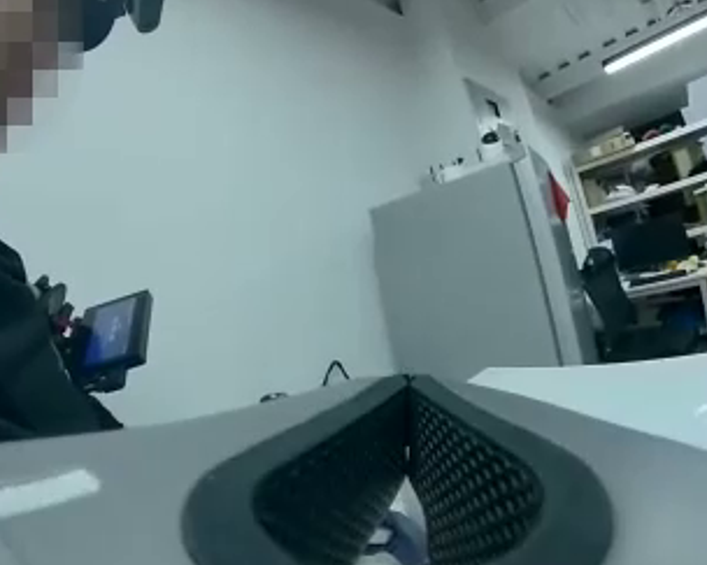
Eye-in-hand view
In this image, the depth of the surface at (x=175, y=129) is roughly 90 cm.
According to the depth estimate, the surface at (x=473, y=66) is 152 cm from the camera.
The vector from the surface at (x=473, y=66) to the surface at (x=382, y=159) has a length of 81 cm.
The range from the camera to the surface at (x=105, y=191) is 79 cm.
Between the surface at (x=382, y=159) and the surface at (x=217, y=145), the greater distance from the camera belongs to the surface at (x=382, y=159).
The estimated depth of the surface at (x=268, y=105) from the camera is 108 cm.
